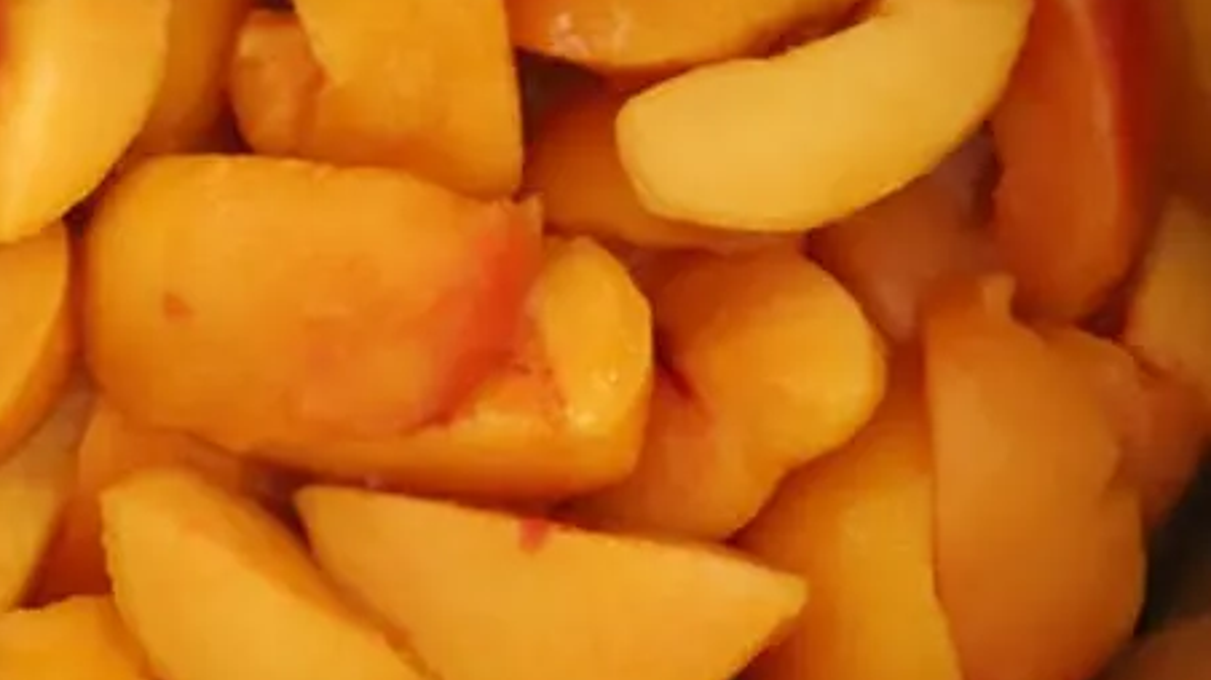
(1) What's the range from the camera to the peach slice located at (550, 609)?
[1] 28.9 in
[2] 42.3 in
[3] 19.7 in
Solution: 3
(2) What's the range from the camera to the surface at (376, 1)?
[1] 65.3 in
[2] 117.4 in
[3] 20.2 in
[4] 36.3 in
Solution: 3
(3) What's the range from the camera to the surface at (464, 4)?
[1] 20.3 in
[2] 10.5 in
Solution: 1
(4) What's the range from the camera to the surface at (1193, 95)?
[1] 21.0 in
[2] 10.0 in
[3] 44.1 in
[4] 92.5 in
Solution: 1
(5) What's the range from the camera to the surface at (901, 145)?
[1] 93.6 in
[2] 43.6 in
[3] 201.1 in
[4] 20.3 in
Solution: 4
